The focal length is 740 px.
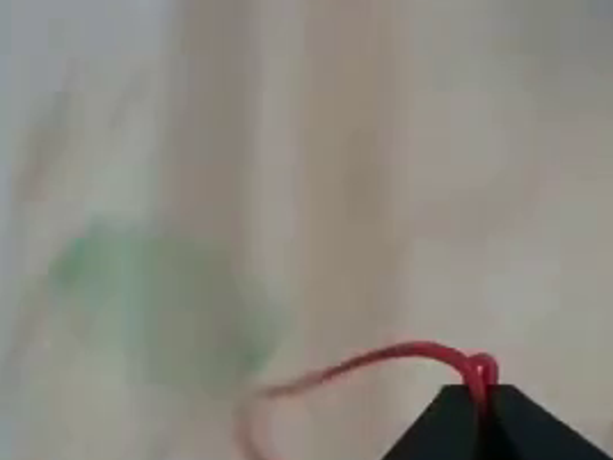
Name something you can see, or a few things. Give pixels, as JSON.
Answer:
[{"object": "red band", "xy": [367, 403]}]

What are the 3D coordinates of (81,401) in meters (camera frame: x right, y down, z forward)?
(-0.068, 0.053, 0.235)

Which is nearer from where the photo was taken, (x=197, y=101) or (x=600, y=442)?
(x=600, y=442)

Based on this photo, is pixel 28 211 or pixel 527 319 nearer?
pixel 527 319

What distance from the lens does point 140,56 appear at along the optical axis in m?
0.286

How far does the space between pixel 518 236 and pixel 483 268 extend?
1.6cm

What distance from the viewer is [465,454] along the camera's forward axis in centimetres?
7.8

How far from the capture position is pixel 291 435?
0.720 ft

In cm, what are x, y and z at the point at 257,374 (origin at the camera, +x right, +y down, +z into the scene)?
(-1.4, 4.4, 22.9)

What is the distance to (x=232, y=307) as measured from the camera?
239mm

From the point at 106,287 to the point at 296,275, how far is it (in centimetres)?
6.1

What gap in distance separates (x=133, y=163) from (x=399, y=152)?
91 millimetres

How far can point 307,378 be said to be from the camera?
0.226 m

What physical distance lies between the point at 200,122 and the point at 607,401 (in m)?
0.165

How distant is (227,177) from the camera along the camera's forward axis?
10.21 inches

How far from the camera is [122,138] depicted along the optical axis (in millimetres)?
272

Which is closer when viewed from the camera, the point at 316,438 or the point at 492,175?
the point at 316,438

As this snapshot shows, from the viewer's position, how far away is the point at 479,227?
0.778 feet
